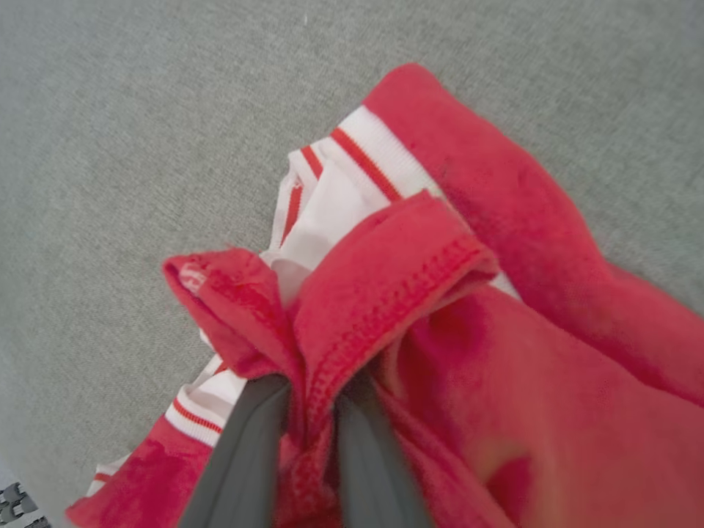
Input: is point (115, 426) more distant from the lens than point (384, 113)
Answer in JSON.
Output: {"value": true}
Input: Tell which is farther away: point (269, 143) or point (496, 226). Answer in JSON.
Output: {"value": "point (269, 143)"}
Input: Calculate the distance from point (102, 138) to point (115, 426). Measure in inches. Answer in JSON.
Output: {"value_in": 4.9}
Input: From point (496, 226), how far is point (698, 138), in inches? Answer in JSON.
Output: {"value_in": 2.6}
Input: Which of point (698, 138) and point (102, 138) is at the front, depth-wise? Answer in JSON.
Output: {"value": "point (698, 138)"}
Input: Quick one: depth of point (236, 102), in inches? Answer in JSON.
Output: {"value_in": 5.3}
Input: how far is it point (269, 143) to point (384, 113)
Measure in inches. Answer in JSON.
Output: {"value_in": 1.9}
